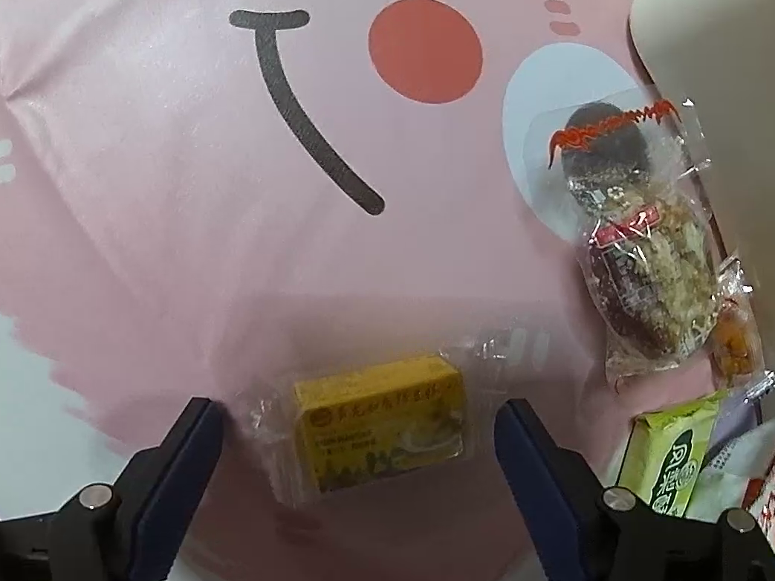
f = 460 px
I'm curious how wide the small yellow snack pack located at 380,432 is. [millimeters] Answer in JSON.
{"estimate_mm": 28}
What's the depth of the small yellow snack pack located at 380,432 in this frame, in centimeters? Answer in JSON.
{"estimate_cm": 10}
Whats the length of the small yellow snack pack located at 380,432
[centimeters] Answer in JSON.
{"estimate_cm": 4}
